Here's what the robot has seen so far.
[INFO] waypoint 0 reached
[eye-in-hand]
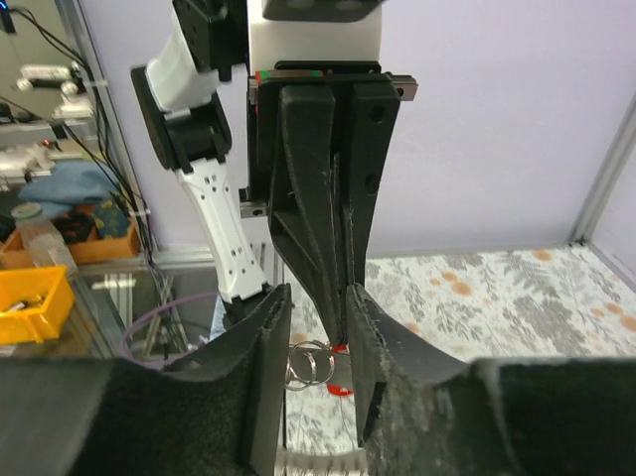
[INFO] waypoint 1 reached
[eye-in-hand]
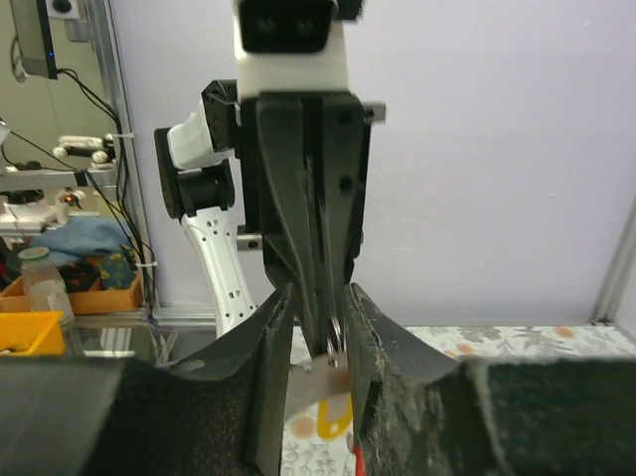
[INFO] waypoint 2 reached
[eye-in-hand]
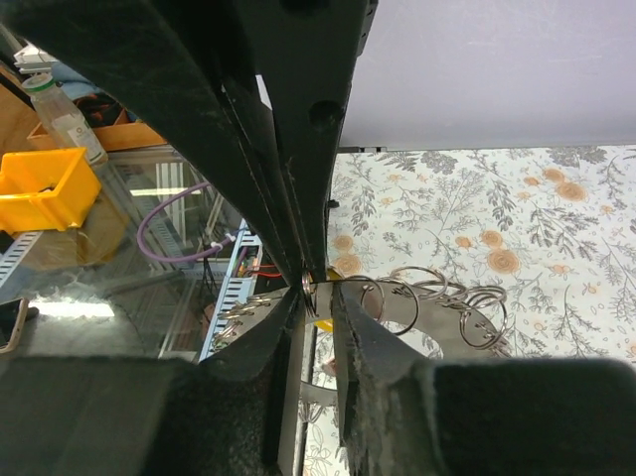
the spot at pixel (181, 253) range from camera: 57 cm
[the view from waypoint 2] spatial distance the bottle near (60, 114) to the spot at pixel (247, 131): 73 cm
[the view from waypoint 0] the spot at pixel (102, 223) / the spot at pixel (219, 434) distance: 96 cm
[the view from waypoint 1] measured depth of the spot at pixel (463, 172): 76 cm
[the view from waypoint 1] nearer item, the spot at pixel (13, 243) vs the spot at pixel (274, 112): the spot at pixel (274, 112)
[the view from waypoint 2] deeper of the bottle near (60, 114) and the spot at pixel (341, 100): the bottle near (60, 114)
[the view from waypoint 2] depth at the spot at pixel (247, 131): 9 cm
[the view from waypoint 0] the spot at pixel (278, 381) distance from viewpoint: 11 cm
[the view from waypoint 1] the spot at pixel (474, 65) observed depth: 68 cm
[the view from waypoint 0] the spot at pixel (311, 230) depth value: 18 cm
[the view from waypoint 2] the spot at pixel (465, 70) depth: 63 cm
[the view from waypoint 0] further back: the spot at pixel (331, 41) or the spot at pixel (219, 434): the spot at pixel (331, 41)
